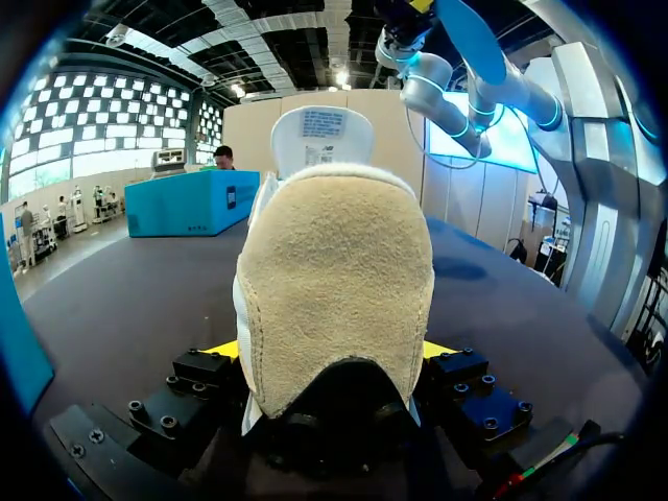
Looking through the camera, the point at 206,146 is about 17.0 feet away.
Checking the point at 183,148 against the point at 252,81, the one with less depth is the point at 183,148.
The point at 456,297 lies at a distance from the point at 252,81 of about 22.7 feet.
